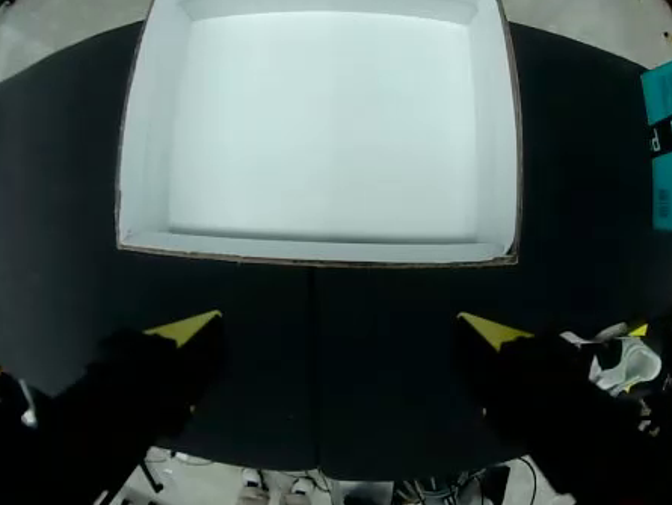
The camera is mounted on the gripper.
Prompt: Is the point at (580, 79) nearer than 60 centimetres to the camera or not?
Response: yes

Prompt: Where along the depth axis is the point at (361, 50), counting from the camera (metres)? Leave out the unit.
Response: 0.316

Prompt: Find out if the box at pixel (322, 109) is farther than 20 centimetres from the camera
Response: yes

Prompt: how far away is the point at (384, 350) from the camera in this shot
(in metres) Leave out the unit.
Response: 0.375

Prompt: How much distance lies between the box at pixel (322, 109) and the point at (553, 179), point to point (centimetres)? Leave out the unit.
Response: 31.0

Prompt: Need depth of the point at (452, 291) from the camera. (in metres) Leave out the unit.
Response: 0.363

